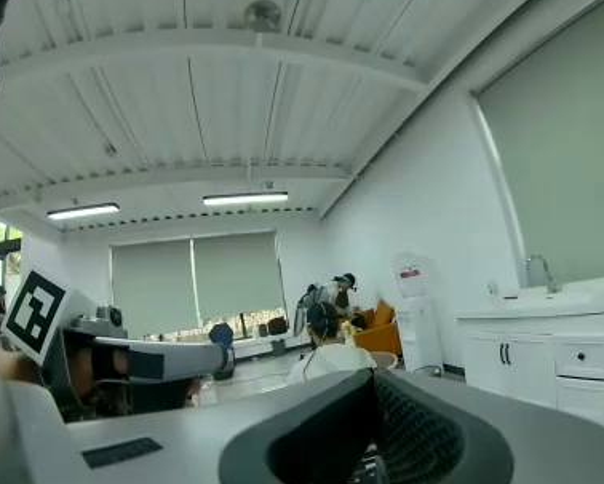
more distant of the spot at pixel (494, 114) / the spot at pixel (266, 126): spot at pixel (266, 126)
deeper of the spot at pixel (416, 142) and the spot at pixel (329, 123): spot at pixel (329, 123)
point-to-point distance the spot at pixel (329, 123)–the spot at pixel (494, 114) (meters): 1.70
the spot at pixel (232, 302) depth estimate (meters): 4.43
